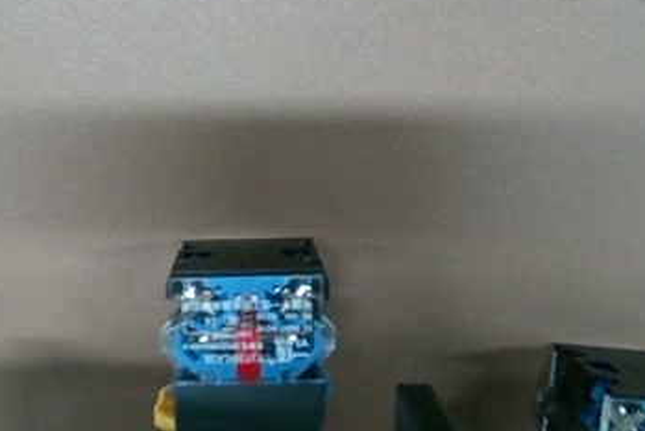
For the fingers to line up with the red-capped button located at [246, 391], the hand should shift 14 mm to the right.
